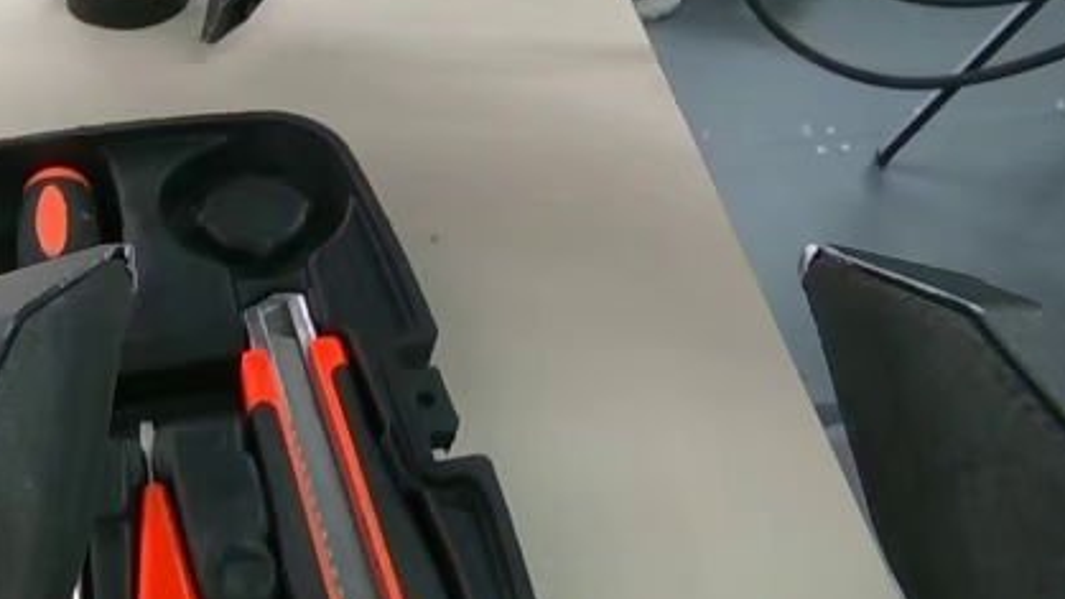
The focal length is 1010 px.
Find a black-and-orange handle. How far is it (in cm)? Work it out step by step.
Pixel: (59, 225)
Endpoints: (20, 219), (95, 208)
Size in pixels = √((95 − 20)² + (219 − 208)²) = 76 px
Actual size ≈ 2.2 cm
Distance from the camera = focal length × actual size ÷ size in pixels = 1010 × 2.2 ÷ 76 = 29.2 cm
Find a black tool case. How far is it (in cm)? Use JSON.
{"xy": [240, 212], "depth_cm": 31.2}
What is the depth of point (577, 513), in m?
0.267
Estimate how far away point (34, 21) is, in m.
0.418
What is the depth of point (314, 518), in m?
0.238
